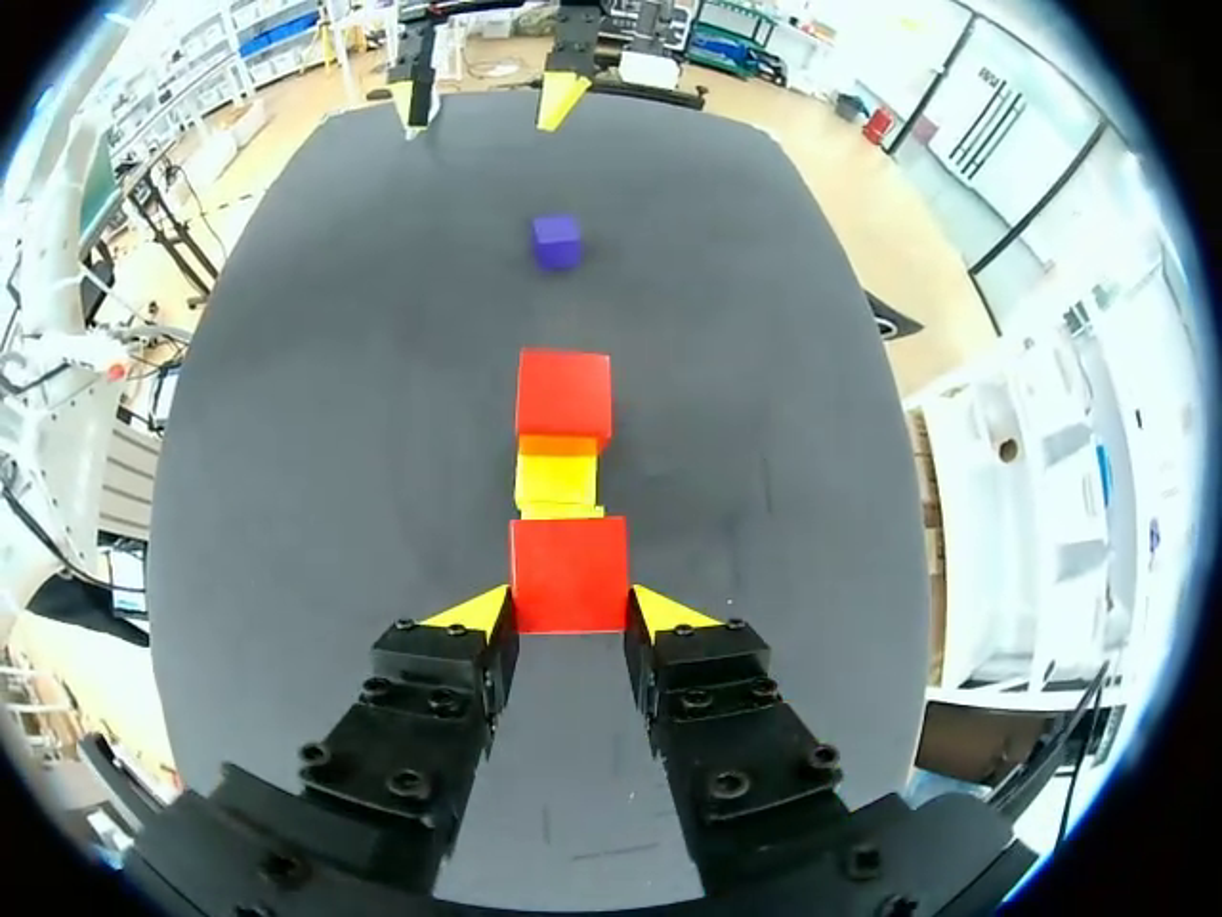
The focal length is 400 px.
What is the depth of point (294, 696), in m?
0.17
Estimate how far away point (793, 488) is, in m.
0.26
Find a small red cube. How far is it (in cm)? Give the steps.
Pixel: (568, 574)
Opposite edges: (510, 578), (626, 574)
Size in the image = √((626 - 510)² + (578 - 574)²) = 116 px
True size ≈ 3.2 cm
Depth = focal length × true size / size in the image = 400 × 3.2 / 116 = 11.0 cm
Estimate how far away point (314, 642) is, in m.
0.19
